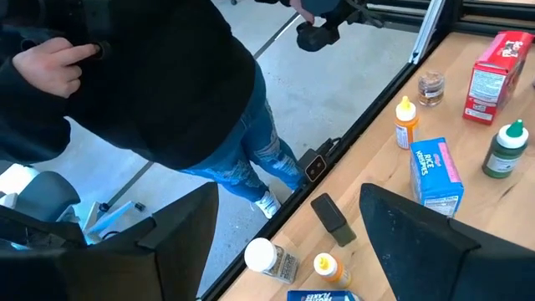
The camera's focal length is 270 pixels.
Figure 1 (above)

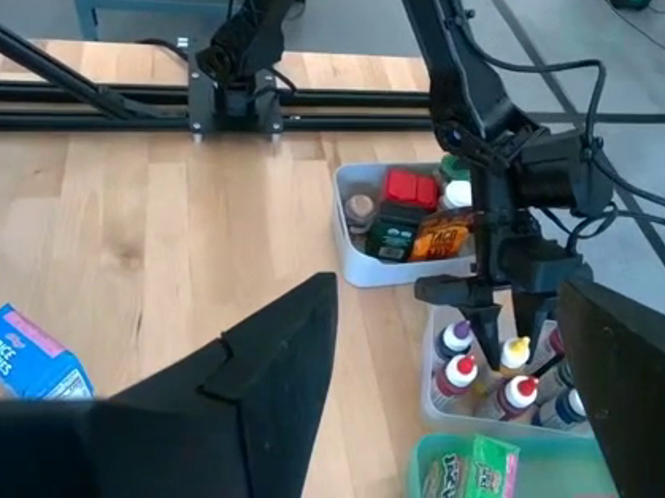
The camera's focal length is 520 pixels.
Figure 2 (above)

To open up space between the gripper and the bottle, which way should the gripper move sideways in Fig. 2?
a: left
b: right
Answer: a
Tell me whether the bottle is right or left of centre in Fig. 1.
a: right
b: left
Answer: a
